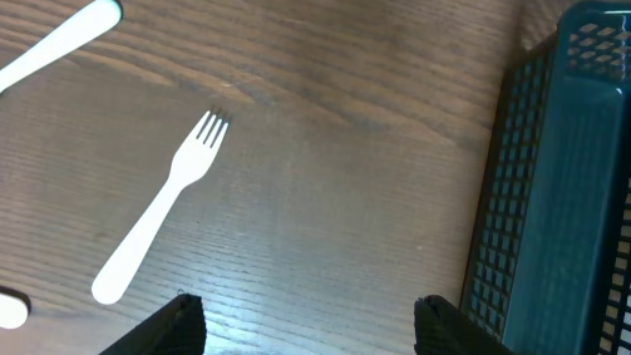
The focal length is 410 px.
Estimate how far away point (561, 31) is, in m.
0.238
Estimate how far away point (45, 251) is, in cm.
30.0
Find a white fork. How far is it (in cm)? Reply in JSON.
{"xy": [193, 158], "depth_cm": 30.4}
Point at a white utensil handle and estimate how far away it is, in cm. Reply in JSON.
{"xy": [109, 285], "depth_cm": 30.1}
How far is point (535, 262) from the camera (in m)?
0.316
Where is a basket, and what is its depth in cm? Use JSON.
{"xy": [581, 291], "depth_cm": 31.9}
